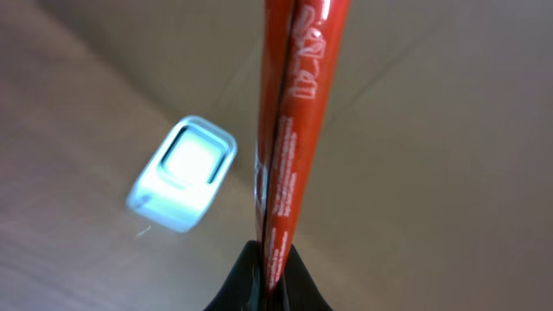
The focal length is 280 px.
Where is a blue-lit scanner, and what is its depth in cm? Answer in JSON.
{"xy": [177, 184], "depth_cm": 34.9}
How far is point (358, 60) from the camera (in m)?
0.322
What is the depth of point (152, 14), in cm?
41.1
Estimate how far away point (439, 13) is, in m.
0.268
